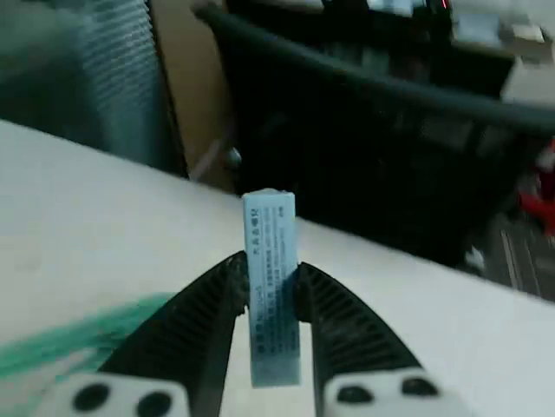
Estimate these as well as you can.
farther from lens, the surface at <140, 70> or the surface at <159, 330> ... The surface at <140, 70>.
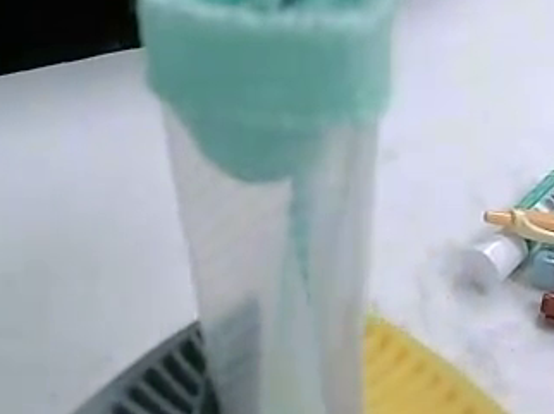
farther from lens, the surface at <384, 255> or the surface at <484, 47> ... The surface at <484, 47>.
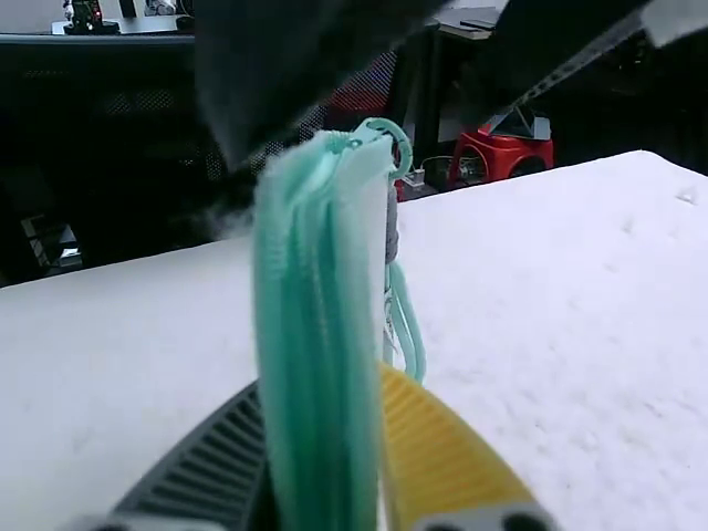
farther from lens, the surface at <688, 447> or the surface at <476, 152> ... The surface at <476, 152>.
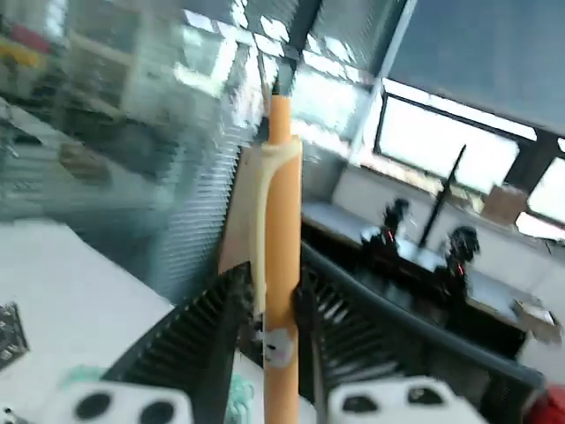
farther from lens, the surface at <126, 398> or the surface at <57, 150> ... The surface at <57, 150>.
